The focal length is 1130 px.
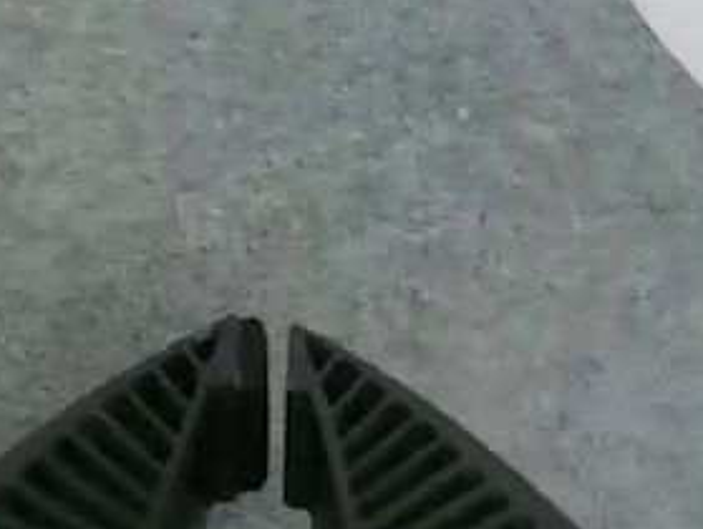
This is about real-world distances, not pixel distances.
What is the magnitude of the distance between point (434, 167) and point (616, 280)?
0.297ft

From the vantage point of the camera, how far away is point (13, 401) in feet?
1.169

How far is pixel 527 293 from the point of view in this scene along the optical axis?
0.462 meters

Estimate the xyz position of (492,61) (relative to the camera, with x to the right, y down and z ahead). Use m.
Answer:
(0.067, -0.096, 0.534)

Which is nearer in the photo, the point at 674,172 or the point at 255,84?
the point at 255,84

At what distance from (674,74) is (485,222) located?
176mm

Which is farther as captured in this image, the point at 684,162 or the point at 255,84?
the point at 684,162

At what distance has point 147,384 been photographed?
4.86 inches

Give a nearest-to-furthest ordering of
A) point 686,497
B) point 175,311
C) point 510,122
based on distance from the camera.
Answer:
1. point 175,311
2. point 686,497
3. point 510,122

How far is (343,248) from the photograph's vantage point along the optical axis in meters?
0.437

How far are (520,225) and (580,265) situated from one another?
31mm

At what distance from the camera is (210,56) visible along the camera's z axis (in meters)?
0.466

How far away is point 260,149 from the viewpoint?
449mm

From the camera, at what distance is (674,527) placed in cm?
42.8

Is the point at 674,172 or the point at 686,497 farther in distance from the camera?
the point at 674,172

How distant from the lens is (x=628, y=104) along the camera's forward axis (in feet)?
1.821

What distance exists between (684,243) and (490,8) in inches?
5.85

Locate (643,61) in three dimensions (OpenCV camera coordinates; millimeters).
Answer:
(151, -105, 579)

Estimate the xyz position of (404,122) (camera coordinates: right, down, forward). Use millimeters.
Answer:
(23, -62, 488)

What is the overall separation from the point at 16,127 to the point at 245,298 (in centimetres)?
10.4

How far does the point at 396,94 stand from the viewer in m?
0.496

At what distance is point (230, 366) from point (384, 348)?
0.293 metres

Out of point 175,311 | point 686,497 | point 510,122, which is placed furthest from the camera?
point 510,122
